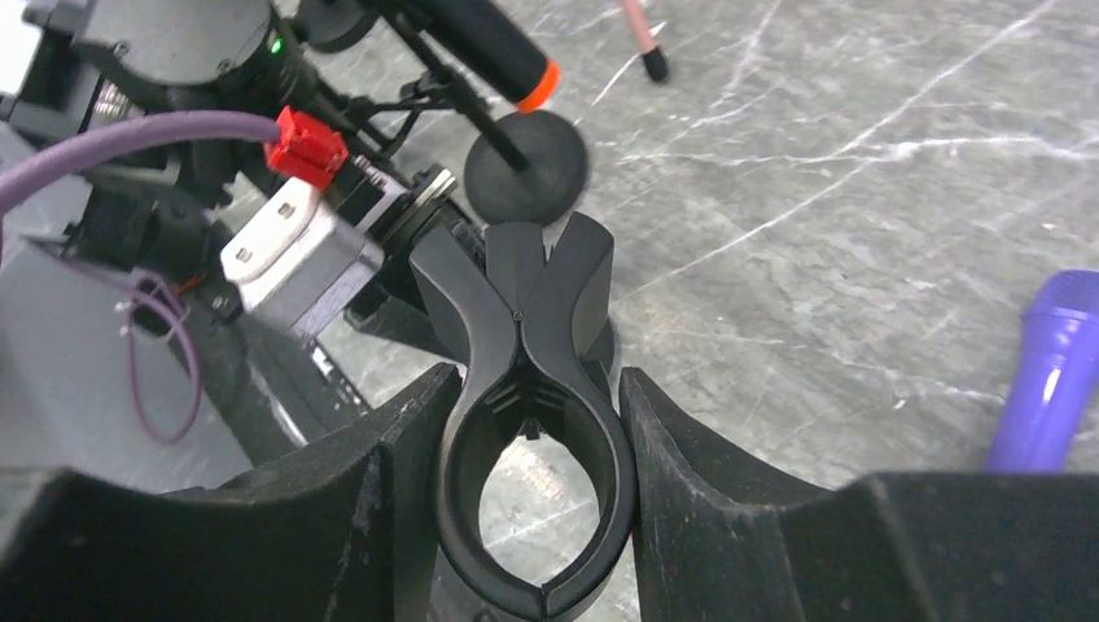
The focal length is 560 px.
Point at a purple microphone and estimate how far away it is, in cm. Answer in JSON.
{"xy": [1059, 362], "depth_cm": 31.9}
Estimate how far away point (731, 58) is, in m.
0.47
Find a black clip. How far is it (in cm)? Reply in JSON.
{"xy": [516, 316], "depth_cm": 13.9}
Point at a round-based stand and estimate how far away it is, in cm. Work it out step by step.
Location: (532, 195)
Edges: (465, 167), (589, 167)
Apparent size = 589 - 465 = 124 px
True size ≈ 11.3 cm
Distance = focal length × true size / apparent size = 560 × 11.3 / 124 = 51.0 cm
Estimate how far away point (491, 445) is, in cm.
13.6
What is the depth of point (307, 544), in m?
0.06
